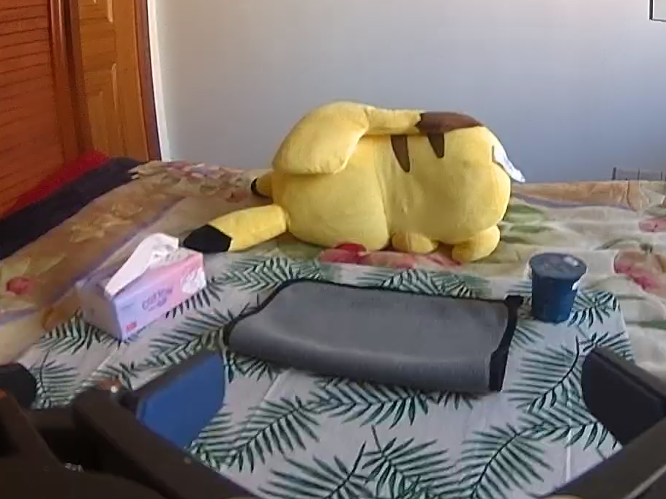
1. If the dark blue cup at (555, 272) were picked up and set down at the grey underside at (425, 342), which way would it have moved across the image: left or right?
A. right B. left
B. left
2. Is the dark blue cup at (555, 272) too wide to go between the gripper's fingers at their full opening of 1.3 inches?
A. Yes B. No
A. Yes
